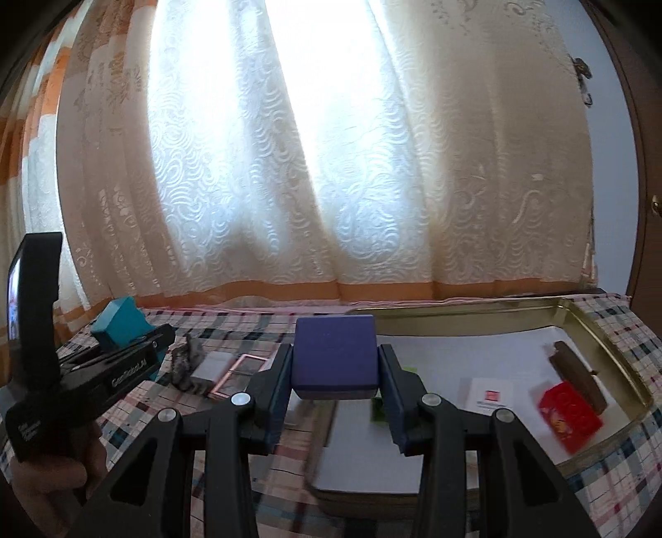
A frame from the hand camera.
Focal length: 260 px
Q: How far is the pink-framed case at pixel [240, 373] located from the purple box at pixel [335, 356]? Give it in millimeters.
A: 180
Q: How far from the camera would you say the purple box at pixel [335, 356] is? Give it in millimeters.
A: 110
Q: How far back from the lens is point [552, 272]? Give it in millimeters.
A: 320
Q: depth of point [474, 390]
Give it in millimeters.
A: 170
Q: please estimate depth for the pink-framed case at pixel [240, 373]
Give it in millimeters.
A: 246
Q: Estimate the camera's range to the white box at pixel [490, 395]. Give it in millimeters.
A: 159
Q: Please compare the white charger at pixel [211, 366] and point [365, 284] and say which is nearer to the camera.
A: white charger at pixel [211, 366]
